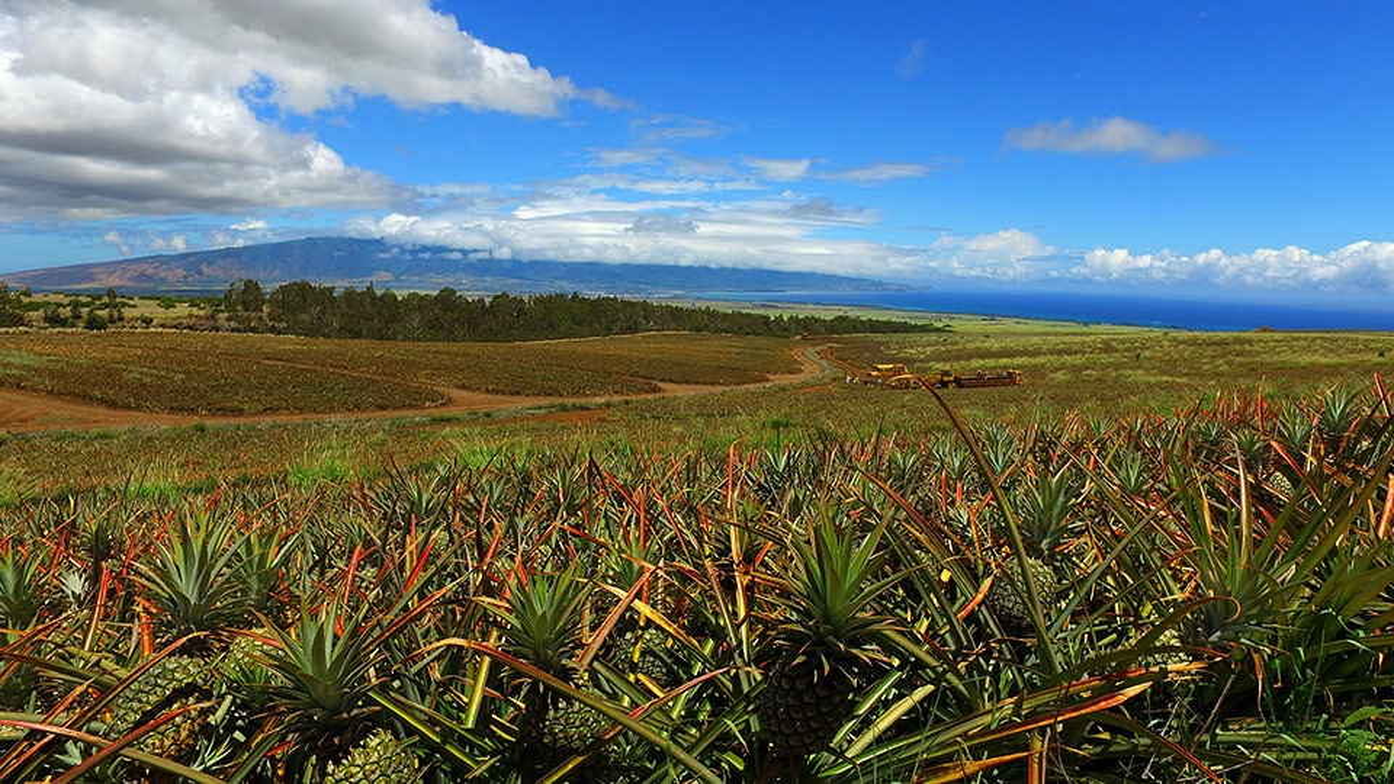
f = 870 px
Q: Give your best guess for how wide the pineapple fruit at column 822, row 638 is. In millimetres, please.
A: 125 mm.
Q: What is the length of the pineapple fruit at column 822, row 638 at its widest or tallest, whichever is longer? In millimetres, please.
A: 310 mm.
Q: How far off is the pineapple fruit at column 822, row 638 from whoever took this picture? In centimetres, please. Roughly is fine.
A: 112 cm.
